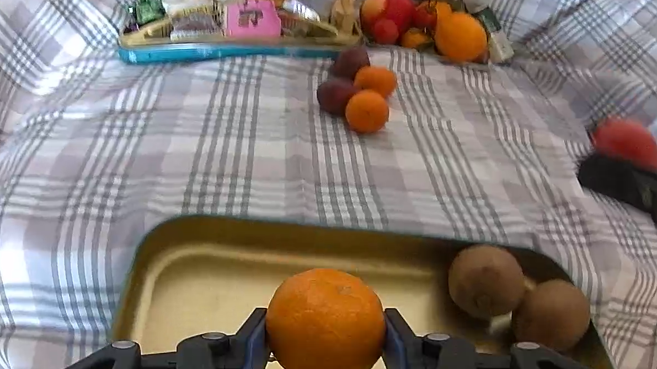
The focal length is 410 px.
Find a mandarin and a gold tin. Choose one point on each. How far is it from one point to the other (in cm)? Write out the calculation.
Mandarin: pixel (326, 326), depth ≈ 12.2 cm
Gold tin: pixel (192, 260), depth ≈ 25.9 cm
Difference in the image plane ≈ 8.9 cm
Depth difference = 25.9 - 12.2 = 13.7 cm
Straight-line distance = sqrt(difference in the image plane^2 + depth difference^2) = sqrt(8.9^2 + 13.7^2) = 16.3 cm
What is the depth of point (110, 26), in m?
0.43
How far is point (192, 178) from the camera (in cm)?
29.7
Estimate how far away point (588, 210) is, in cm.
34.5
